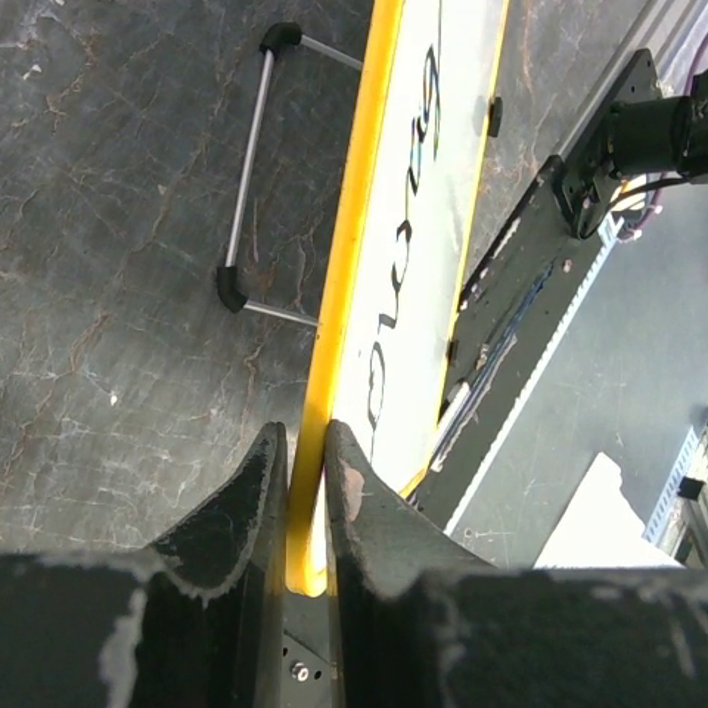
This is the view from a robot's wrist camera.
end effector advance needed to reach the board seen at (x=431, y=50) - 0.101 meters
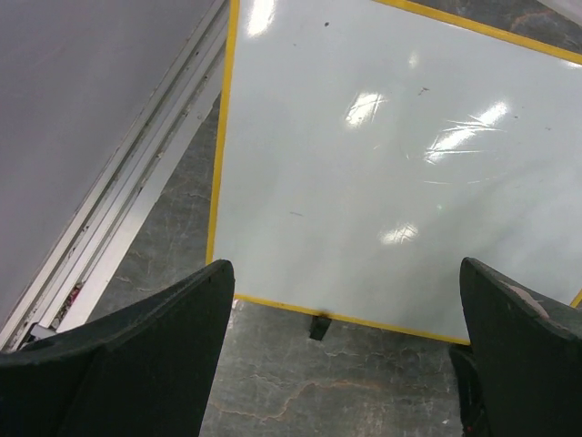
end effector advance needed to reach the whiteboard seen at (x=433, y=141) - 0.124 meters
